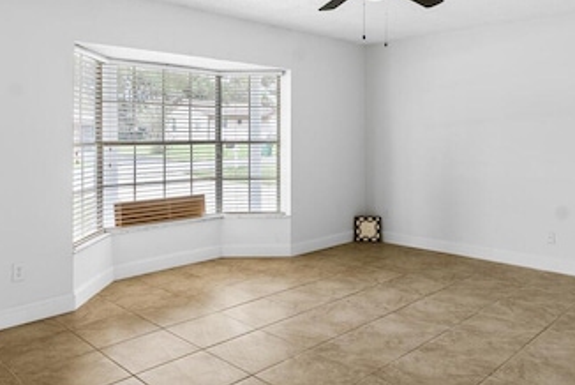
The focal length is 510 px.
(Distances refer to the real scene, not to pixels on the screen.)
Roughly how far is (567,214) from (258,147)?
3428 millimetres

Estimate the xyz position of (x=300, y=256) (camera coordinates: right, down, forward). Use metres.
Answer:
(0.15, 0.73, 6.13)

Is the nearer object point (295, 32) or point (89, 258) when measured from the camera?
point (89, 258)

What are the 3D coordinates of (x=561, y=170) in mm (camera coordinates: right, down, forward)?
(2855, -250, 5326)

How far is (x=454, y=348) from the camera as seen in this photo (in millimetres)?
3592

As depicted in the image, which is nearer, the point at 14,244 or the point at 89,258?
the point at 14,244

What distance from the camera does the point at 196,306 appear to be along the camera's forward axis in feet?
14.5

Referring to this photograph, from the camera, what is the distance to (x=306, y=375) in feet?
10.5

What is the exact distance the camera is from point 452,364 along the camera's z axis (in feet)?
11.0

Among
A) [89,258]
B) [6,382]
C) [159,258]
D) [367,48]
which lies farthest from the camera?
[367,48]

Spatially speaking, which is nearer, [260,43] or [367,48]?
[260,43]

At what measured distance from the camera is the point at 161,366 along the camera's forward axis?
3333 mm

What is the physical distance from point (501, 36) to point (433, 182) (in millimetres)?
1911

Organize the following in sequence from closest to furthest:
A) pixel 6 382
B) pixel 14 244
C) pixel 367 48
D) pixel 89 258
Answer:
1. pixel 6 382
2. pixel 14 244
3. pixel 89 258
4. pixel 367 48

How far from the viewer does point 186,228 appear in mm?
5739

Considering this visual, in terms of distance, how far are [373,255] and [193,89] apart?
2.89 meters

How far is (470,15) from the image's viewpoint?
516 cm

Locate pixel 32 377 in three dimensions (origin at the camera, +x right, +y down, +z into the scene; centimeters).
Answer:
(-152, 108, 318)

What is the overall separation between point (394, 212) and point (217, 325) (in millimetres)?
3513

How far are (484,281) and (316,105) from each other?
2740 millimetres

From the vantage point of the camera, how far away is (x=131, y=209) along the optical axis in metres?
5.33

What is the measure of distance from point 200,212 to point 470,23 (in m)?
3.77

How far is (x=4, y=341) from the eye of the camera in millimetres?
3700
